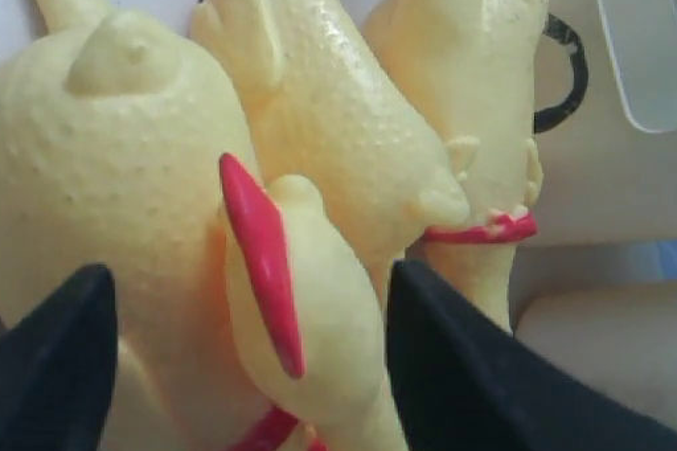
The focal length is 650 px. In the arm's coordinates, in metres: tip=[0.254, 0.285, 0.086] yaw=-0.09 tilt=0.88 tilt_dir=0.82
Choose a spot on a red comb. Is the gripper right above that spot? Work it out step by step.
Red comb: pixel (253, 214)
Going straight down, the gripper lands at: (139, 312)
Error right in the picture ~ 0.005 m
Error up in the picture ~ 0.019 m
Picture right, in the arm's axes = (cos(yaw), sin(yaw)) = (cos(-0.09), sin(-0.09)) = (0.996, -0.090)
Picture up, in the arm's axes = (-sin(yaw), cos(yaw)) = (0.090, 0.996)
Move = error right * picture right + error up * picture up = 0.005 * (0.996, -0.090) + 0.019 * (0.090, 0.996) = (0.007, 0.018) m
Target = tip + move = (0.254, 0.285) + (0.007, 0.018) = (0.261, 0.303) m
Length of the move = sqrt(0.007**2 + 0.018**2) = 0.019 m
Lined up (within 0.02 m)? 0.019 < 0.02, so yes
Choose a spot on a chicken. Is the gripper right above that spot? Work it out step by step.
Chicken: pixel (329, 122)
Going straight down, the gripper lands at: (139, 312)
Error right in the picture ~ 0.070 m
Error up in the picture ~ 0.064 m
Picture right, in the arm's axes = (cos(yaw), sin(yaw)) = (cos(-0.09), sin(-0.09)) = (0.996, -0.090)
Picture up, in the arm's axes = (-sin(yaw), cos(yaw)) = (0.090, 0.996)
Move = error right * picture right + error up * picture up = 0.070 * (0.996, -0.090) + 0.064 * (0.090, 0.996) = (0.075, 0.057) m
Target = tip + move = (0.254, 0.285) + (0.075, 0.057) = (0.329, 0.342) m
Length of the move = sqrt(0.075**2 + 0.057**2) = 0.094 m
Lined up (within 0.02 m)? 0.094 >= 0.02, so no
